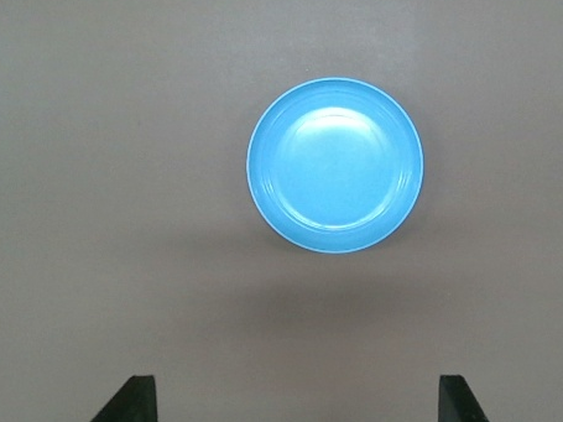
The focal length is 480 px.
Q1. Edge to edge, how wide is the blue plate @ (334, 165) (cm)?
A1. 19.6

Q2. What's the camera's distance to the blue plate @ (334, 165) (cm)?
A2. 55.5

